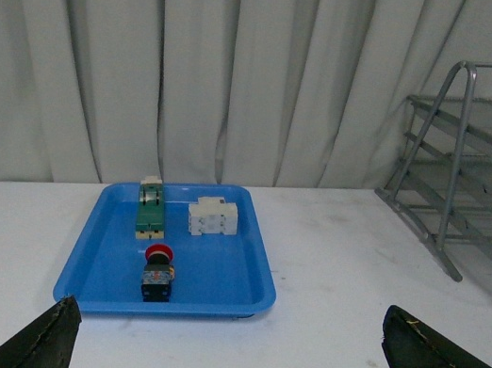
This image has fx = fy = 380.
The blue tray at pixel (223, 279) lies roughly 419 mm from the fingertips.
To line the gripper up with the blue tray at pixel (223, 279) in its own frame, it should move 37 mm right and 255 mm down.
